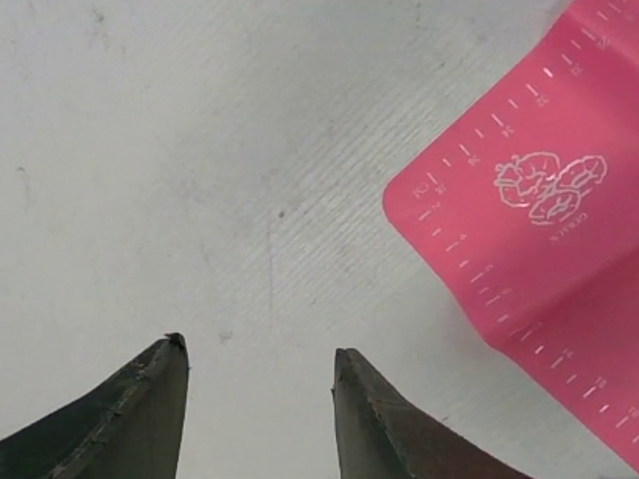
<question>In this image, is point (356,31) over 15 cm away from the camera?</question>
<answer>yes</answer>
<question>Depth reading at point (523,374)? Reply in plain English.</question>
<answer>Point (523,374) sits about 31.5 cm away.</answer>
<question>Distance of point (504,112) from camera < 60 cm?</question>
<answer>yes</answer>
